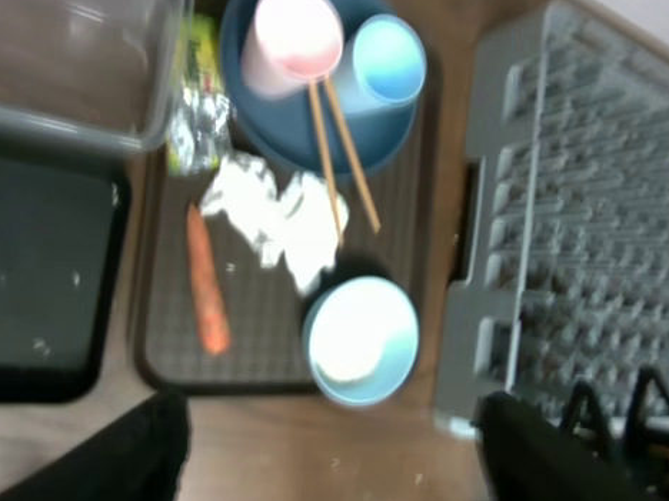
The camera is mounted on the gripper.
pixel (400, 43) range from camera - 42 cm
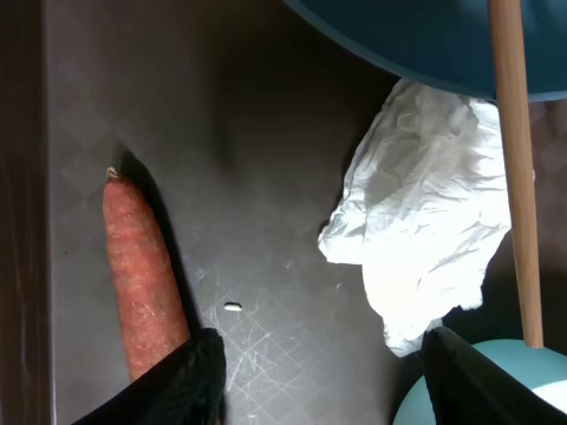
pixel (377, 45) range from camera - 10 cm
